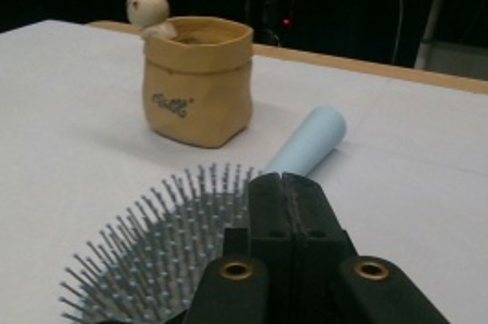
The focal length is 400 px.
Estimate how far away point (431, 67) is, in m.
1.556
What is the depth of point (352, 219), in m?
0.233
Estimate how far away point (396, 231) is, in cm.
22.5
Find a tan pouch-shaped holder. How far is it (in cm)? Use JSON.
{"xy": [197, 63], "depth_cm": 25.8}
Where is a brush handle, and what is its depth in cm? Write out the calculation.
Location: (321, 131)
Edge pixels: (293, 134), (321, 158)
Span in the image = sqrt((321 - 293)^2 + (158 - 134)^2) = 37 px
Actual span ≈ 2.4 cm
Depth = focal length * actual span / span in the image = 400 * 2.4 / 37 = 25.9 cm
